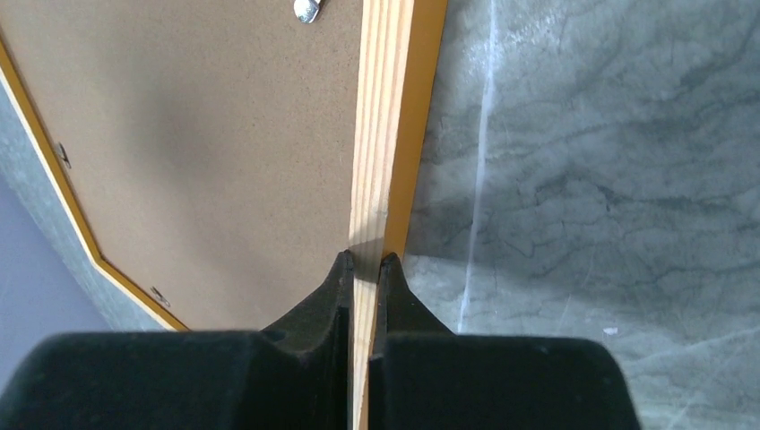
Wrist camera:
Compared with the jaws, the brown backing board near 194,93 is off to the left.
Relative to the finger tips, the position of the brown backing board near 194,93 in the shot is higher.
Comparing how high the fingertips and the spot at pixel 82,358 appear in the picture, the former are higher.
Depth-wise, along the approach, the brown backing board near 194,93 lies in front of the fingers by 8.0 centimeters.
